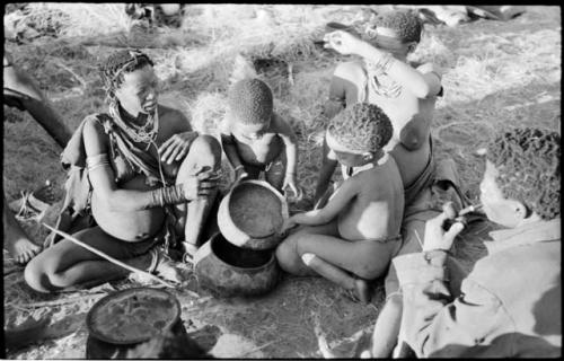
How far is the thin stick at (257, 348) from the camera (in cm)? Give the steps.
Opposite edges: (240, 357), (270, 357)
Actual span ≈ 17.4 cm
Span in the image = 270 - 240 = 30 px
Focal length ≈ 580 px
Distance = focal length × actual span / span in the image = 580 × 17.4 / 30 = 336.4 cm
